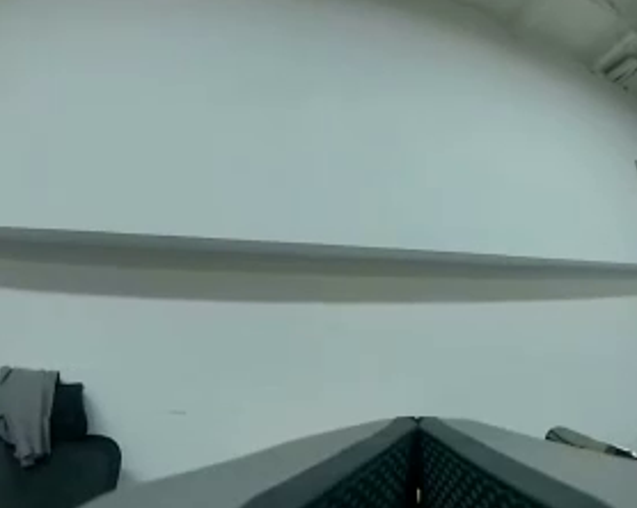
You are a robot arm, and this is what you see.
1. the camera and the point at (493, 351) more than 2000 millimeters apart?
No
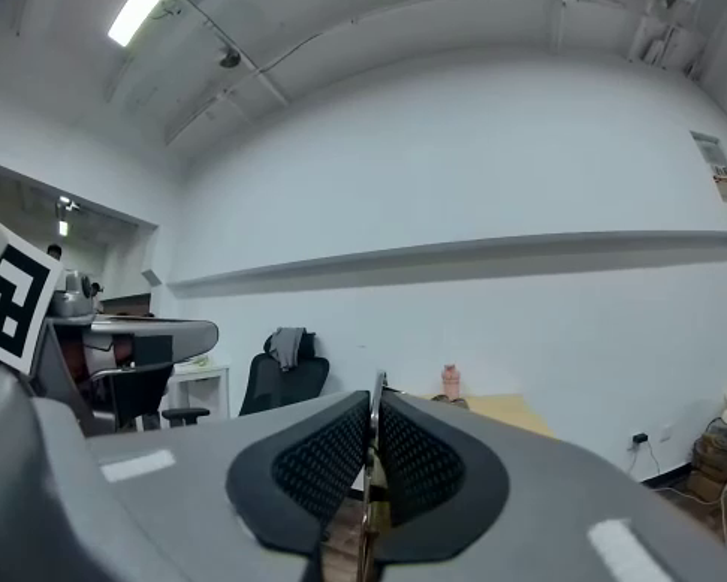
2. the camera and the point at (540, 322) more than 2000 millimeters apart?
No
